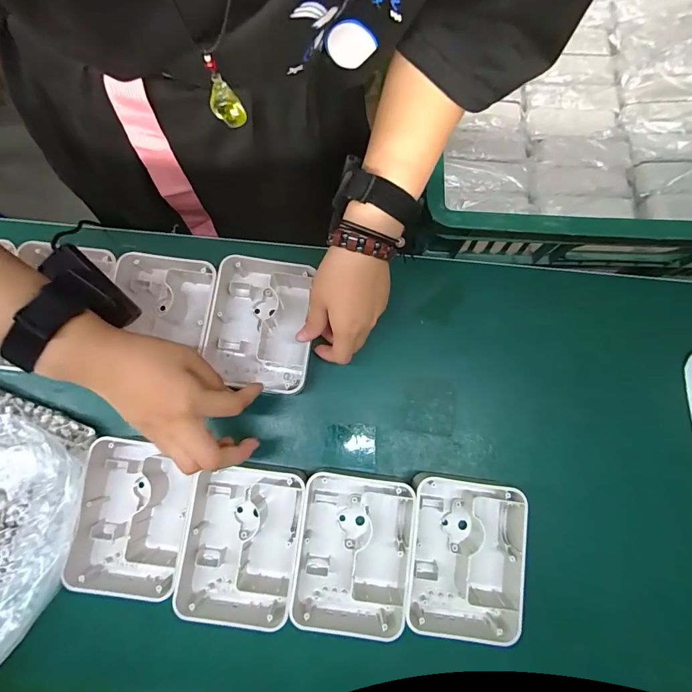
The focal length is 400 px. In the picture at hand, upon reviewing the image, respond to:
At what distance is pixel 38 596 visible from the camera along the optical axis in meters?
0.323

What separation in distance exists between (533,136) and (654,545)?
1.624ft

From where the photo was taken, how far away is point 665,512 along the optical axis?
0.405 meters

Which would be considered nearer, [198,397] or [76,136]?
[198,397]

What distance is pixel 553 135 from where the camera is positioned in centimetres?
52.6

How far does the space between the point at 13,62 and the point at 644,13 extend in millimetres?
754

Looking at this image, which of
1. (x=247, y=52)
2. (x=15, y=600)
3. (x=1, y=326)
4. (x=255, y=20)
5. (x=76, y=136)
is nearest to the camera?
(x=255, y=20)

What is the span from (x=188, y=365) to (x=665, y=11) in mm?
761

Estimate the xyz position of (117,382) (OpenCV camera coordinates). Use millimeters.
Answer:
(-154, 25, 271)

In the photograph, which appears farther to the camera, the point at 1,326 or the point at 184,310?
the point at 184,310

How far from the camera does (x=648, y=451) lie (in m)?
0.414

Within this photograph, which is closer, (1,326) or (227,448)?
(1,326)

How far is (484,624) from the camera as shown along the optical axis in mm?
362

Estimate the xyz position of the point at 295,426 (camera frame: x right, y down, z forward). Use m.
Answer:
(-0.052, 0.083, 0.412)

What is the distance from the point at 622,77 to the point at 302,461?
64.4 centimetres

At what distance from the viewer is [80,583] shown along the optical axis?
1.128 feet

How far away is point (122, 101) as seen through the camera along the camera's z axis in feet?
0.973

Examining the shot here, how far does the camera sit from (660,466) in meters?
0.411

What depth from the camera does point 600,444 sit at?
43.1cm

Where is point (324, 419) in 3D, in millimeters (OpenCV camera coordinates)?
(-22, 76, 414)

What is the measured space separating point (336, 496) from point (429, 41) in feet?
1.217

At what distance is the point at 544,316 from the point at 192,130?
1.292 ft

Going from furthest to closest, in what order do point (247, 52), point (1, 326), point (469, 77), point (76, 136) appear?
point (76, 136) → point (469, 77) → point (1, 326) → point (247, 52)
